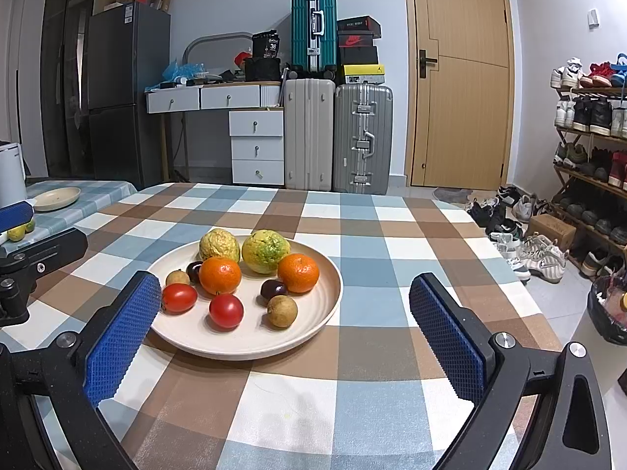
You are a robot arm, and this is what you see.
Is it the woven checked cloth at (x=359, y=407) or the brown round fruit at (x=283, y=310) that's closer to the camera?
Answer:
The woven checked cloth is nearer.
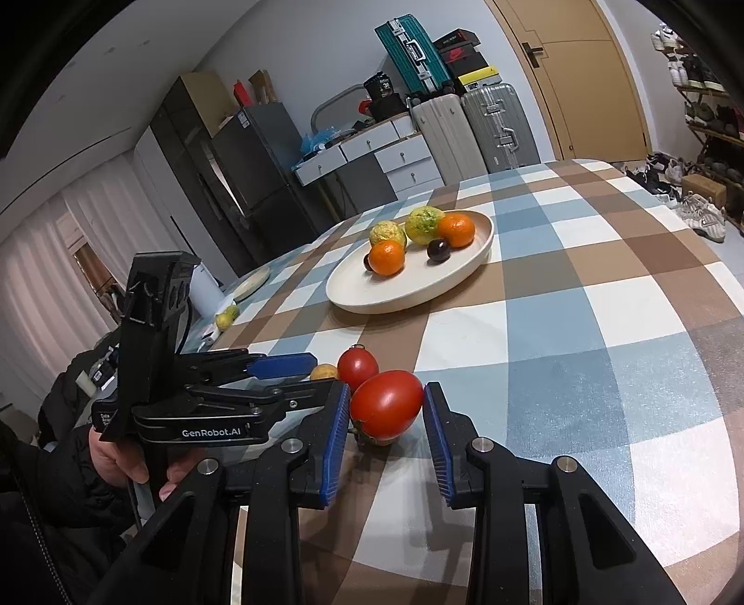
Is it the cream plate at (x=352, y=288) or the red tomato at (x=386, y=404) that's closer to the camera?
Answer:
The red tomato is nearer.
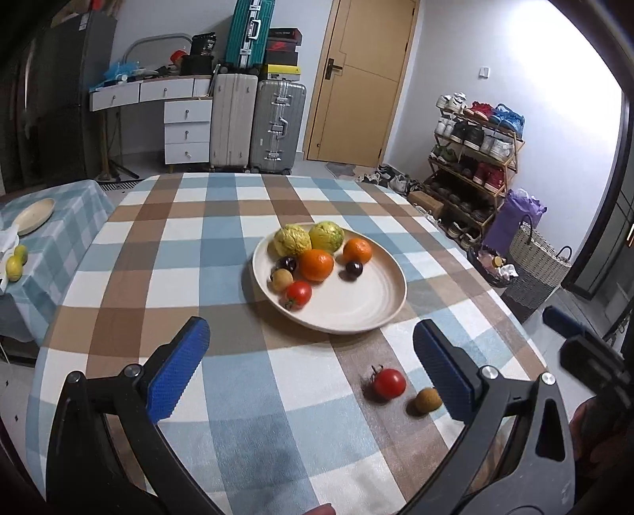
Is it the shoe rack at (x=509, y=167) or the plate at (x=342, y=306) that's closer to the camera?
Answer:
The plate is nearer.
